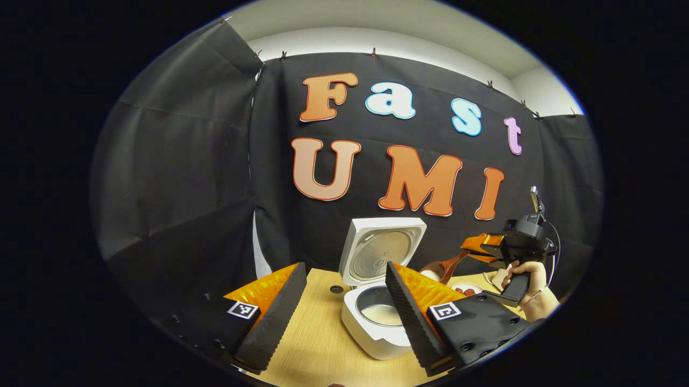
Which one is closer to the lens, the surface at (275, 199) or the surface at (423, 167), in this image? the surface at (423, 167)
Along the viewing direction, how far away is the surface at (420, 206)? about 71 centimetres
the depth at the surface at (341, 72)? about 66 centimetres
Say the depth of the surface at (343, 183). about 76 centimetres
